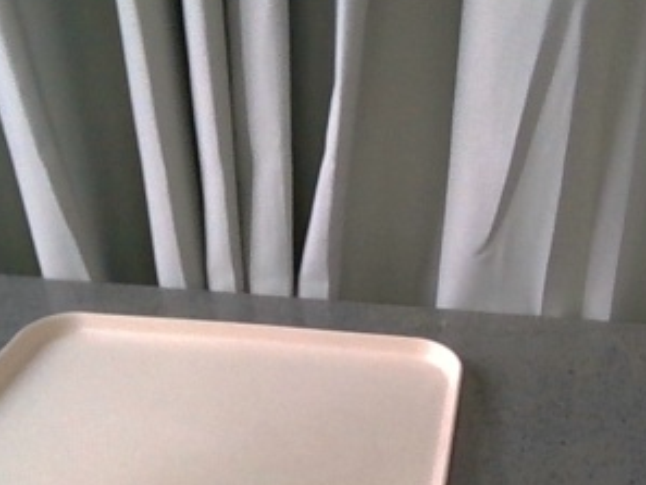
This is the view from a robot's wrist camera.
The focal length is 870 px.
The real-world distance between point (299, 27) and point (59, 481) is approximately 12.4 inches.
A straight line from point (11, 433) to point (636, 370) would be 15.7 inches long.
The depth of point (299, 27) is 22.7 inches.
The depth at point (357, 94) is 22.8 inches.
In this image, the depth of point (636, 370) is roughly 21.9 inches.
The distance of point (357, 94) from point (336, 114) is about 0.7 inches.
